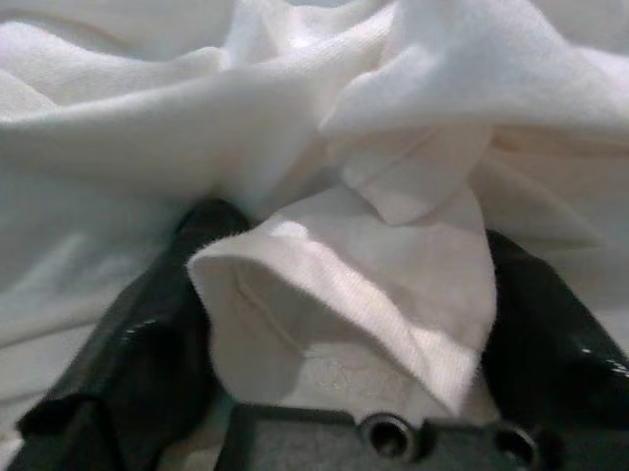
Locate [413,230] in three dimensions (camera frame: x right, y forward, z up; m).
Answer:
(0.017, 0.069, 0.000)

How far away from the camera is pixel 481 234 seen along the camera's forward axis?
0.069 meters

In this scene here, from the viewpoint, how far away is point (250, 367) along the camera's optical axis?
0.232 feet

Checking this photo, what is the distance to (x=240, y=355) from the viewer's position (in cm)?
7.0

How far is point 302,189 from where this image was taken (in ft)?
0.279

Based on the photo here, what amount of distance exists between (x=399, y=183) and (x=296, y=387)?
4.1 centimetres

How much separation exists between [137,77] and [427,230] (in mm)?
63

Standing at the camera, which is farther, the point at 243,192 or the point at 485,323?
the point at 243,192

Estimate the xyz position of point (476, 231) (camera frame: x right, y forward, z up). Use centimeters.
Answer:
(2.8, 6.9, 0.0)

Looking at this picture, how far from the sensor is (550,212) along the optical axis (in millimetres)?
79

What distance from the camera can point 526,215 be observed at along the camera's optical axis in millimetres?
81

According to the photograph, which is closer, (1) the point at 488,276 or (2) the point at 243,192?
(1) the point at 488,276

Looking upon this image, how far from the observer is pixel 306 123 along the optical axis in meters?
0.073

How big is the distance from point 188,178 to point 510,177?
0.208 feet

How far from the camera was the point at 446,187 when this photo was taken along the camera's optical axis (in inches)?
2.65

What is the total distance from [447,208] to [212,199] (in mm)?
49

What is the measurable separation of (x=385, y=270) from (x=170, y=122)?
4.6cm

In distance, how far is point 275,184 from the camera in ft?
0.270

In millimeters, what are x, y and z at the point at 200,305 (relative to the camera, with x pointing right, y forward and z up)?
(-18, 64, -12)

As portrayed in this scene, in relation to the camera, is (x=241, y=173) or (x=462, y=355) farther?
(x=241, y=173)
